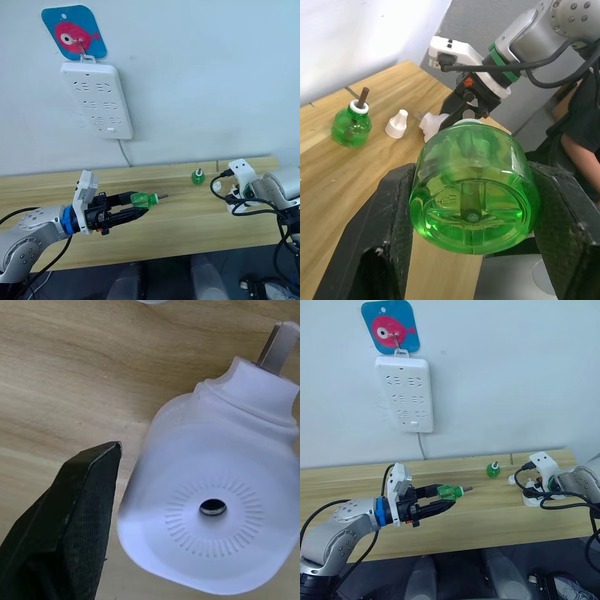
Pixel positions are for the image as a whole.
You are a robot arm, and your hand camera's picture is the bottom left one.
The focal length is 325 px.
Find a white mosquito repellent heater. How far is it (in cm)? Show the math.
Position in the image: (219, 500)
Edge pixels: (186, 585), (287, 322)
Apparent size = sqrt((287 - 186)**2 + (585 - 322)**2) = 282 px
Physical size ~ 8.3 cm
Depth = focal length * physical size / apparent size = 325 * 8.3 / 282 = 9.6 cm
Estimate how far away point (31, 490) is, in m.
0.137
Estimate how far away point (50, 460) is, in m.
0.132
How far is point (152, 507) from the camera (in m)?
0.089
